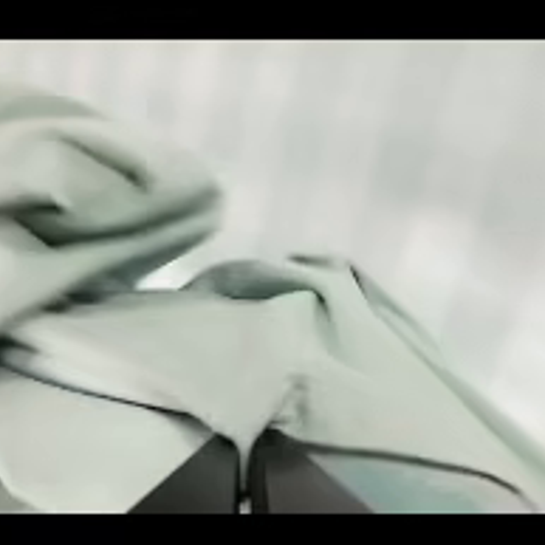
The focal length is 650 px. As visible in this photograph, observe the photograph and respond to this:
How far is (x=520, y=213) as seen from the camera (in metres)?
0.351

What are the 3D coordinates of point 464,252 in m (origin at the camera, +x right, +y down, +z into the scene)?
(0.107, -0.011, 0.370)

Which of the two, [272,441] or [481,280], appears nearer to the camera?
[272,441]

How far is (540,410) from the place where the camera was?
0.339 metres

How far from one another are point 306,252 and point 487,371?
0.140 meters

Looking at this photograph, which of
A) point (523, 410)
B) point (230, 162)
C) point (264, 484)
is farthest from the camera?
point (230, 162)

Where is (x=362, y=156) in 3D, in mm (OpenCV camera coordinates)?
(56, -72, 410)

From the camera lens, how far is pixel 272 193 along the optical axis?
0.453 meters

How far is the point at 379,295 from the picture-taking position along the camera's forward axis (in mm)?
399

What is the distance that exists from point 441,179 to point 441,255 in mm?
43

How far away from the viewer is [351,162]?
16.34 inches

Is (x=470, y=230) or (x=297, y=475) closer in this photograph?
(x=297, y=475)

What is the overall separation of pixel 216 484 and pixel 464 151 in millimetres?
279

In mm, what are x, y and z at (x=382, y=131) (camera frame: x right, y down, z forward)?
(67, -85, 403)

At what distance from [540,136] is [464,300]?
9.3 cm

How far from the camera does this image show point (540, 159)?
342 millimetres

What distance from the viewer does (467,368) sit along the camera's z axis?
1.190 ft

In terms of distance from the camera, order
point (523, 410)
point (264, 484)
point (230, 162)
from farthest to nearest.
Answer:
point (230, 162), point (523, 410), point (264, 484)

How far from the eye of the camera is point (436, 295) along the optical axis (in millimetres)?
379

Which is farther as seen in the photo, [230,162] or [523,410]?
[230,162]

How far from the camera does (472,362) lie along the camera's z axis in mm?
361

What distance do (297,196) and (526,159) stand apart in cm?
14.7

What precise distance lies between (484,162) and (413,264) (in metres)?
0.068
